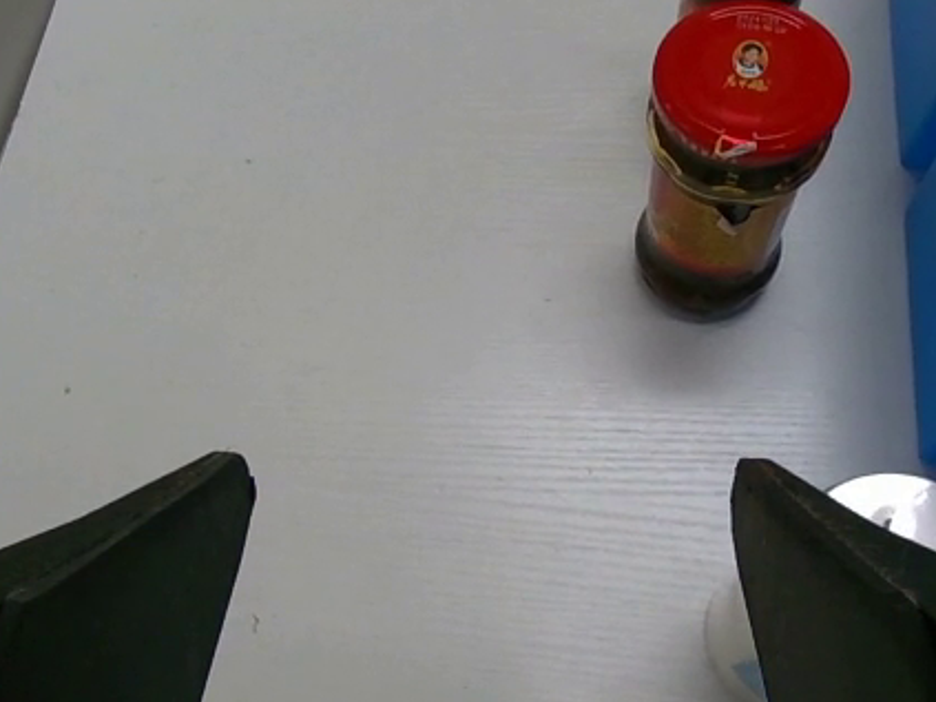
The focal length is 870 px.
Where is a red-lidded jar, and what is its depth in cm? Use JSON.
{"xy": [746, 71], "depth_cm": 28.9}
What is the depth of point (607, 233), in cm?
42.6
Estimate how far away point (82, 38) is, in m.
0.497
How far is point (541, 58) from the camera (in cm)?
46.7
